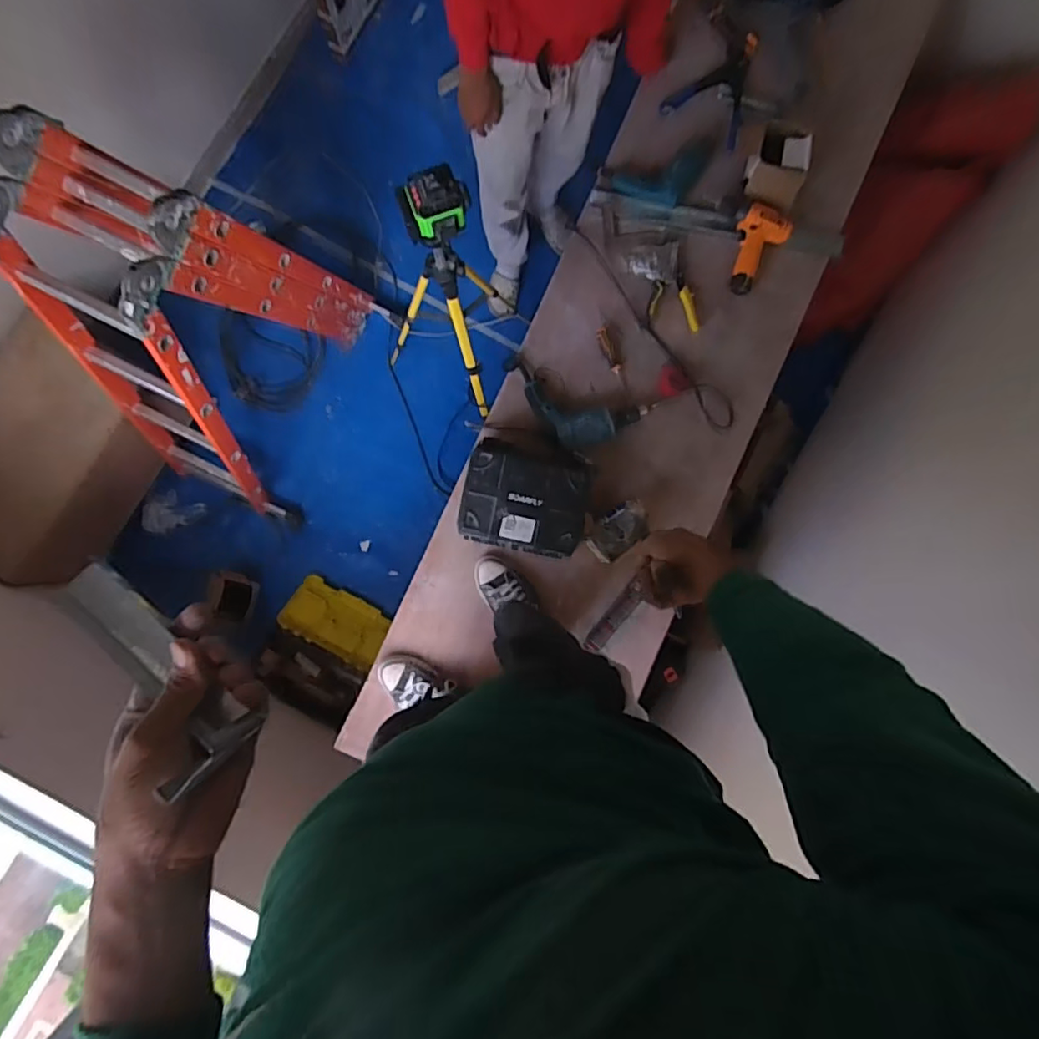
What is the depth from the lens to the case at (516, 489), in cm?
135.7
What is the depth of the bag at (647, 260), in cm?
143.7
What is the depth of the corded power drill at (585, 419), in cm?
135.9
